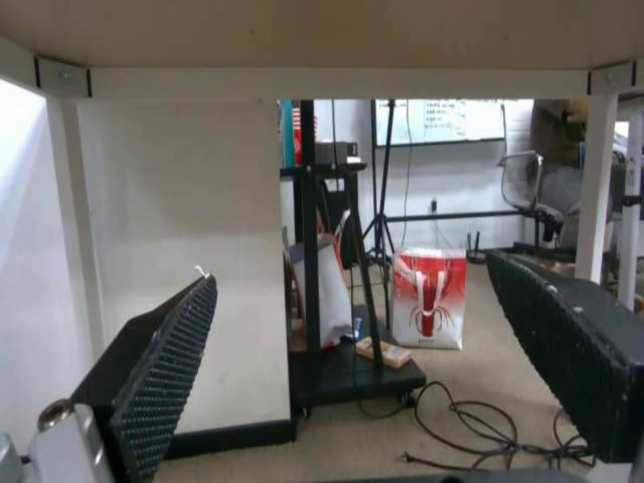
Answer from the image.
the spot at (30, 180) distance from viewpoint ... 28.2 in
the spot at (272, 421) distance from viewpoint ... 33.9 in
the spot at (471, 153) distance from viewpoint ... 119.4 in
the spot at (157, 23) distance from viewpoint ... 17.8 in
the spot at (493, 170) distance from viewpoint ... 121.5 in
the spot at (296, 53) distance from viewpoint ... 23.2 in
